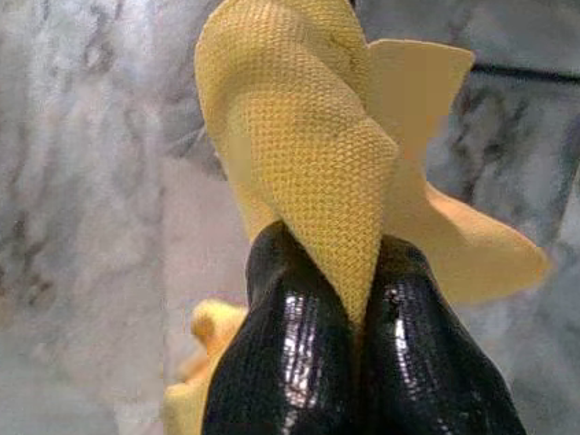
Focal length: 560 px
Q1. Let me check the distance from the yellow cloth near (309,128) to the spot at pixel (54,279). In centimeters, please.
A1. Between the yellow cloth near (309,128) and the spot at pixel (54,279), the distance is 79.6 cm.

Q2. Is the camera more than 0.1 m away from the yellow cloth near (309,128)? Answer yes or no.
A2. no

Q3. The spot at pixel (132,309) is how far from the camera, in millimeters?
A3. The spot at pixel (132,309) lies at roughly 774 mm from the camera.

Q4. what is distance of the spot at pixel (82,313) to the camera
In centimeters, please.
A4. The range from the camera to the spot at pixel (82,313) is 76.8 cm.

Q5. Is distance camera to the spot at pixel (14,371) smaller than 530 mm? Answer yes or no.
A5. no

